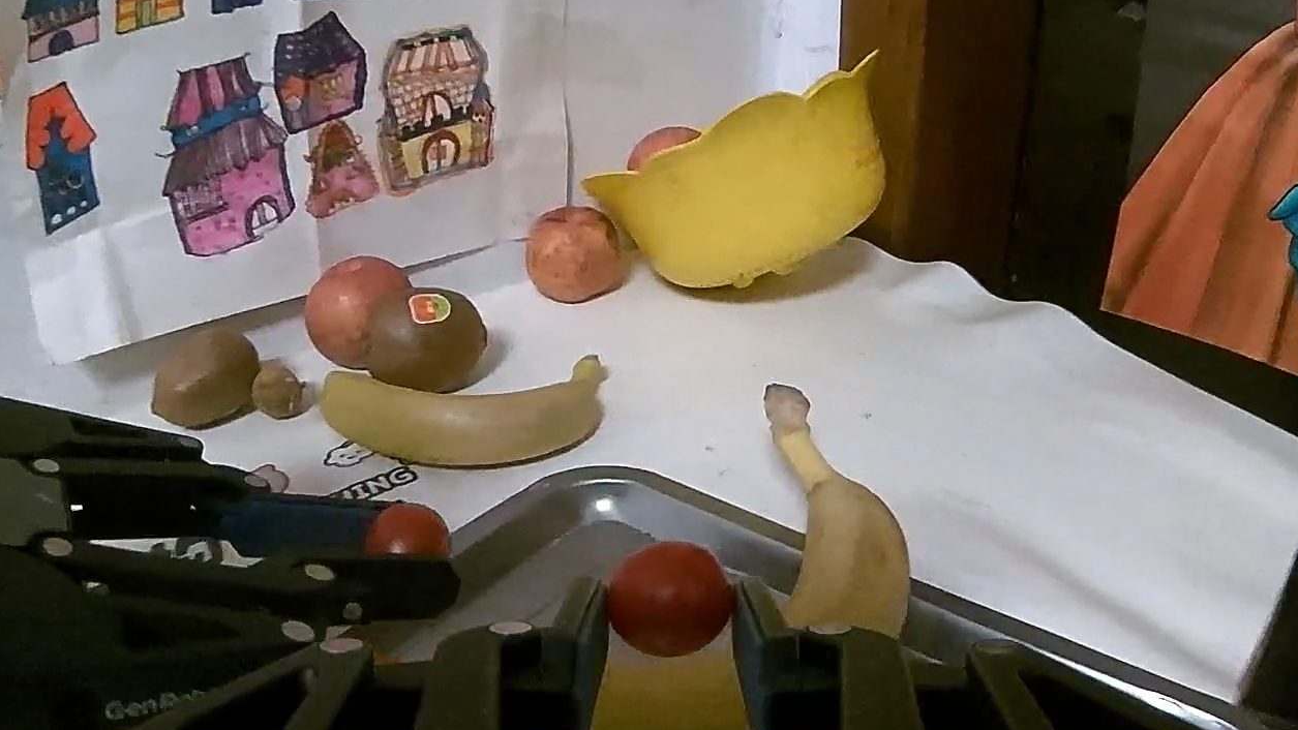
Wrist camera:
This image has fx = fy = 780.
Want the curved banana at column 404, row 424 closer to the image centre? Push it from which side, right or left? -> Left.
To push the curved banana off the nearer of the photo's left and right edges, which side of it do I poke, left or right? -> Right.
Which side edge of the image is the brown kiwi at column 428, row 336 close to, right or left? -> Left.
